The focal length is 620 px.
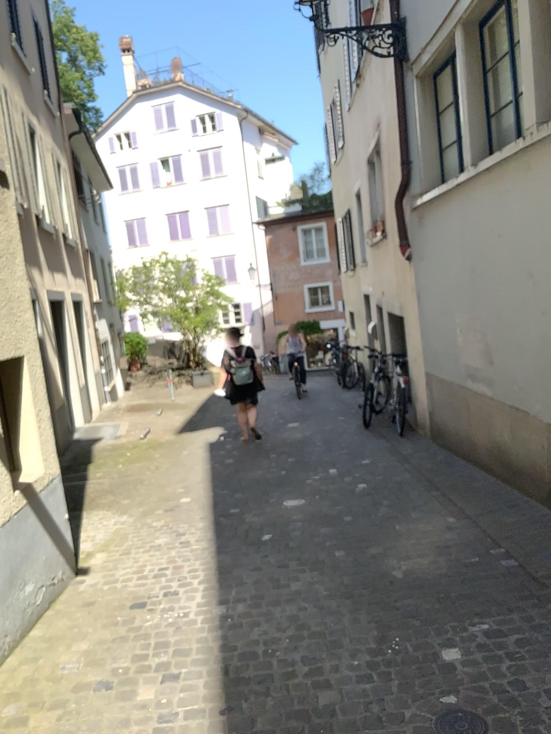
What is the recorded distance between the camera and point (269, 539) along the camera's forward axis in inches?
174

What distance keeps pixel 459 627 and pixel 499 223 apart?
113 inches

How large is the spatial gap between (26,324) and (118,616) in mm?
1833

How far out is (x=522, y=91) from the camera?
4.08 metres

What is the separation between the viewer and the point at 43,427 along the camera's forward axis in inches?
162

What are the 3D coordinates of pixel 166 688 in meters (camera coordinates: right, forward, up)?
(-0.48, 2.67, -1.40)

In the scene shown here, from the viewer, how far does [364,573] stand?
3631 mm

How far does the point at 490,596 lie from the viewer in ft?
10.4

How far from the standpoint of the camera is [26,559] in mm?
3438

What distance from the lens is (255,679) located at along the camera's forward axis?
105 inches

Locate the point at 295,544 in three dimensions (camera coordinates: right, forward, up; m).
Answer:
(0.13, 4.25, -1.24)

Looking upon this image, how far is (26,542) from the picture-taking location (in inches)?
137

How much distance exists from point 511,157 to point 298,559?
307 cm

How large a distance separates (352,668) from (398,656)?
0.70 feet

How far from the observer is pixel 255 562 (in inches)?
158

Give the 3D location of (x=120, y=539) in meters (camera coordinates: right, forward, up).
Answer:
(-1.20, 4.76, -1.35)

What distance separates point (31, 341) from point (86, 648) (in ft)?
6.14
